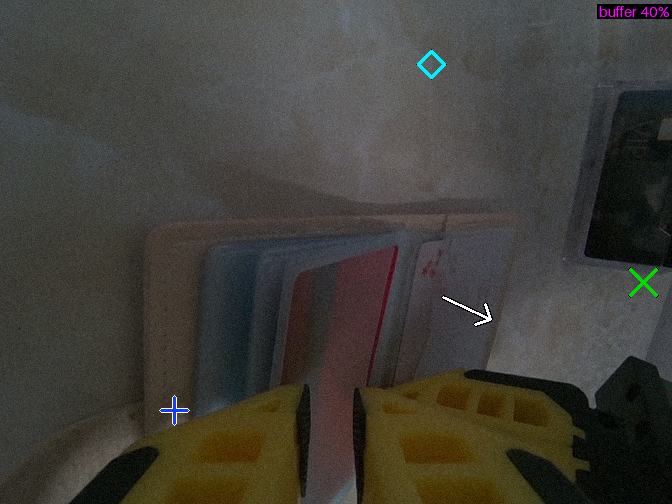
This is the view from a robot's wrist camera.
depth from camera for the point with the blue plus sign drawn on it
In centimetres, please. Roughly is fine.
10 cm

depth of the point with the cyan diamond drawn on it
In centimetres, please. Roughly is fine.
13 cm

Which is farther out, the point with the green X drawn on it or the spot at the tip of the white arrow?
the point with the green X drawn on it

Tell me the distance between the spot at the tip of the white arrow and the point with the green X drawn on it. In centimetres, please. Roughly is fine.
36 cm

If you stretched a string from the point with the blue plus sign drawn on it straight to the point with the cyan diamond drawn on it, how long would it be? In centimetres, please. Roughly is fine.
12 cm

